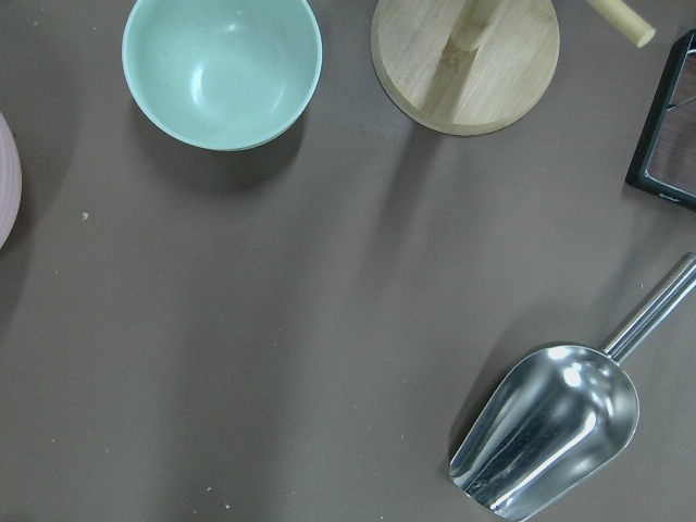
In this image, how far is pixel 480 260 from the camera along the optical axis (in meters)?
0.398

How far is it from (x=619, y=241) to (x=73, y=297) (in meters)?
0.430

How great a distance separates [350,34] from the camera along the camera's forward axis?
0.401m

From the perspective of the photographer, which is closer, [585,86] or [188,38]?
[188,38]

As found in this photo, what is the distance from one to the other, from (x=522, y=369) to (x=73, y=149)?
382 mm

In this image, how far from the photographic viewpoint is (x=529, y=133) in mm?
403

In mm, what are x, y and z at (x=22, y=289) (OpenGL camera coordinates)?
(-251, -23, -385)

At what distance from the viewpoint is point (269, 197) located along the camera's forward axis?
39.4cm

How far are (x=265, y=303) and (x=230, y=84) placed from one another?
0.173 metres

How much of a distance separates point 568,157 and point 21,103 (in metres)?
0.433

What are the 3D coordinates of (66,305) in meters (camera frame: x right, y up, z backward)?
(-0.217, -0.035, -0.385)

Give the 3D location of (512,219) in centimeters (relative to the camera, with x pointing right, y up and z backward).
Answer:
(13.0, 3.2, -40.0)

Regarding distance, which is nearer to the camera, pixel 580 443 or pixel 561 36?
pixel 580 443

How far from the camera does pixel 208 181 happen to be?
1.289ft

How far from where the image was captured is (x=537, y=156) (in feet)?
1.321

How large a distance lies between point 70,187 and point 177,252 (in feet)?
0.319

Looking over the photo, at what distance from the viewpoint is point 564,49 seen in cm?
40.7

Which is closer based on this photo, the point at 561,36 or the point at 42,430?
the point at 42,430

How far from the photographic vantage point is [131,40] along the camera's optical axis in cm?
34.1

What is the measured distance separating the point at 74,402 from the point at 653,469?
0.454 meters

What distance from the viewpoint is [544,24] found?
0.399m
